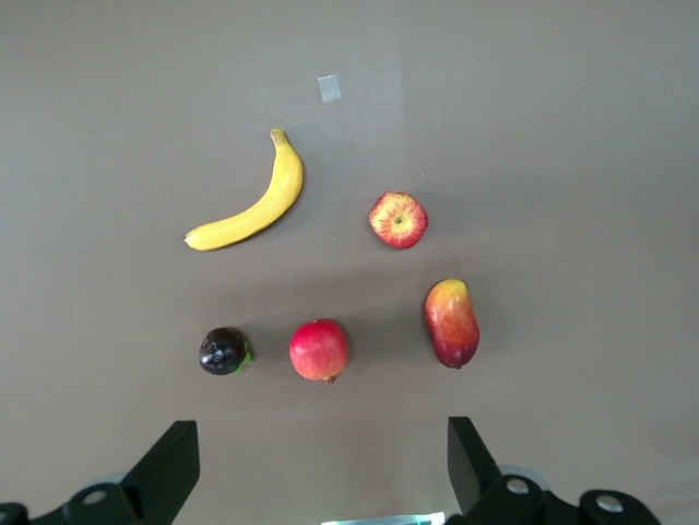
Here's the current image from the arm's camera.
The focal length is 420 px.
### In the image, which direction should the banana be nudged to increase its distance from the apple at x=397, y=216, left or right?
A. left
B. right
A. left

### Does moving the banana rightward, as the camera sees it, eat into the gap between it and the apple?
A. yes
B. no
A. yes

